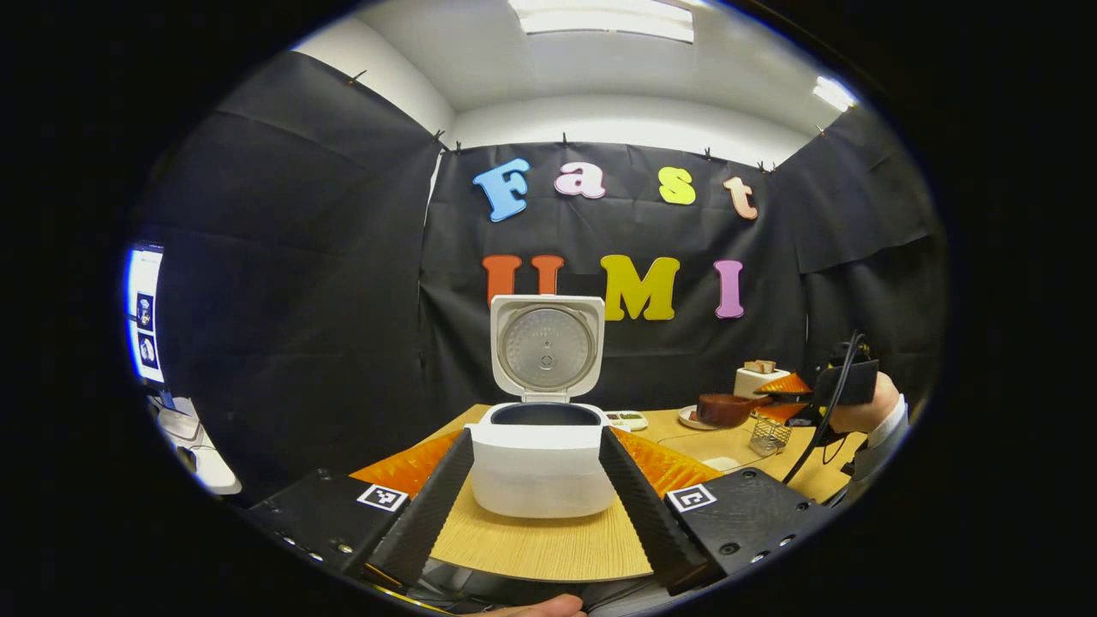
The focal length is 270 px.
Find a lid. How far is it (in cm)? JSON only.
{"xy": [546, 326], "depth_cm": 56.5}
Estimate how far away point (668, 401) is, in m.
1.08
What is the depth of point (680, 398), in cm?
108.1
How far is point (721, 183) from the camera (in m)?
1.08
